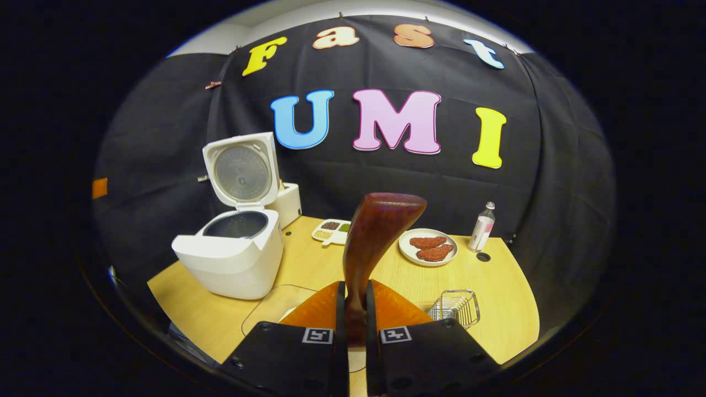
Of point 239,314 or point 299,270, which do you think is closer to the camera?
point 239,314

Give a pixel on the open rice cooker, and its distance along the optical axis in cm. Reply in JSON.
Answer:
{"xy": [231, 253], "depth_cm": 24.2}

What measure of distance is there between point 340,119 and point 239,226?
0.611 m

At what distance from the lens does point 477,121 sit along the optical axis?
1.734 ft

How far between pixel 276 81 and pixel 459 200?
111.0 centimetres

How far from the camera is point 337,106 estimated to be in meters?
0.662

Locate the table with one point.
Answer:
[496, 298]

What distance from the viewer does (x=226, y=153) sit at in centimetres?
39.2

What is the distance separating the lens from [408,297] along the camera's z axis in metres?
0.350

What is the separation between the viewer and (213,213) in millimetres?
920

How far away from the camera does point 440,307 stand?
0.770ft

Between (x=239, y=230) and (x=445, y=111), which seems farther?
(x=445, y=111)

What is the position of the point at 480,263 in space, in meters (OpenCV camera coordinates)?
(0.402, 0.217, 0.419)

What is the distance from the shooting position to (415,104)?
58.0cm

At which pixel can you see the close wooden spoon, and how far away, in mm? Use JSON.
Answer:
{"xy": [375, 237], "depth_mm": 84}

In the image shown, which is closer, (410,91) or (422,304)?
(422,304)

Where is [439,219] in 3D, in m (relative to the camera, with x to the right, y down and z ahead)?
(0.385, 0.087, 0.723)

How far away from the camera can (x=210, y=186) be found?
87.7 centimetres

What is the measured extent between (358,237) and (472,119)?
783 mm

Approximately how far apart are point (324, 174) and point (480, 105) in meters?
0.814
